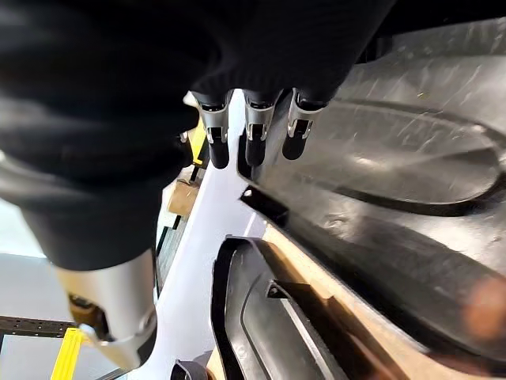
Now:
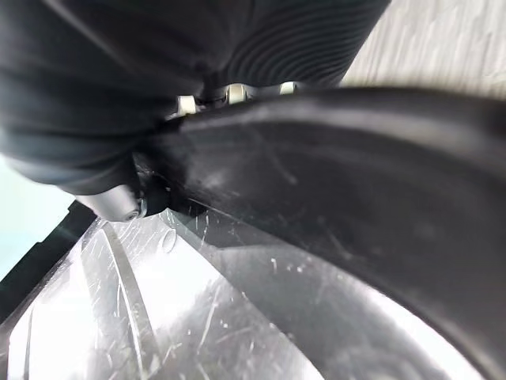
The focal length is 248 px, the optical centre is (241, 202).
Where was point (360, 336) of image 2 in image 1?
out of view
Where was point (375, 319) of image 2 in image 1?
out of view
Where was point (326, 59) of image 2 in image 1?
on the gripper
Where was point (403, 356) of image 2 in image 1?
out of view
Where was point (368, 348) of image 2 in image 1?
out of view
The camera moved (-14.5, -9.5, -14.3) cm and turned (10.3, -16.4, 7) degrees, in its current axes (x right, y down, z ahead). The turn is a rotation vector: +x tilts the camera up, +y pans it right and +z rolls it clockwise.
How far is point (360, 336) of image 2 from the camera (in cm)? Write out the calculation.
Match in image 1: out of view, so can't triangulate
Estimated depth ≈ 6.6 cm
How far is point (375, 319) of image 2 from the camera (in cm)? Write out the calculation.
Match in image 1: out of view, so can't triangulate
Estimated depth ≈ 6.6 cm
